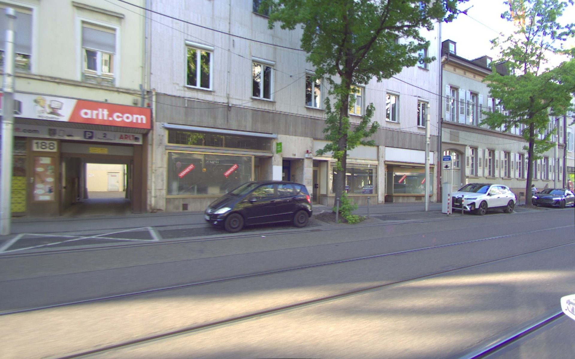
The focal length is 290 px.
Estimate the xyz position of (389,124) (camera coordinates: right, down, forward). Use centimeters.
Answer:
(676, -373, 2007)

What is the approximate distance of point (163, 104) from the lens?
42.2 ft

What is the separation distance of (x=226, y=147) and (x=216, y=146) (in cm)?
51

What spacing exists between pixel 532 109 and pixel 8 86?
2864cm

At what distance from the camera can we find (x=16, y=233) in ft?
23.9

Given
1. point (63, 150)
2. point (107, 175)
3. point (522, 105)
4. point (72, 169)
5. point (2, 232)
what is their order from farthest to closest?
point (107, 175), point (522, 105), point (72, 169), point (63, 150), point (2, 232)

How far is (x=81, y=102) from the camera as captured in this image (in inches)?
389

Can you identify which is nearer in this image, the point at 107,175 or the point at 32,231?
the point at 32,231

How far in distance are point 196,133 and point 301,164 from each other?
21.5 feet

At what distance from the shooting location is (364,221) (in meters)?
10.9

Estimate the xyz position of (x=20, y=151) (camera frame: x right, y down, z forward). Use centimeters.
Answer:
(-972, -106, 1065)

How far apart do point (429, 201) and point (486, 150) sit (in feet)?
38.2

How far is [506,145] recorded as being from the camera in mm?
28556

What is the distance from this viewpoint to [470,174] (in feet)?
83.3

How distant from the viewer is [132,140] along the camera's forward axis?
12295 mm

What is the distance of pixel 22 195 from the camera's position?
36.0 ft

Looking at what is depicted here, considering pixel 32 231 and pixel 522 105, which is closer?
pixel 32 231

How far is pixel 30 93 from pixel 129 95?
11.3 feet

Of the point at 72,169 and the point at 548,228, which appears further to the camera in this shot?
the point at 72,169

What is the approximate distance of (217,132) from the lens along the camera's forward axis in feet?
57.3

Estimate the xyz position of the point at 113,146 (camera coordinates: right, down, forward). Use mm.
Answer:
(-7291, -1403, 12164)

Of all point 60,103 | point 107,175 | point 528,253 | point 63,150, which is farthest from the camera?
point 107,175

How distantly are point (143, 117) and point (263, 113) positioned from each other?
6.14m
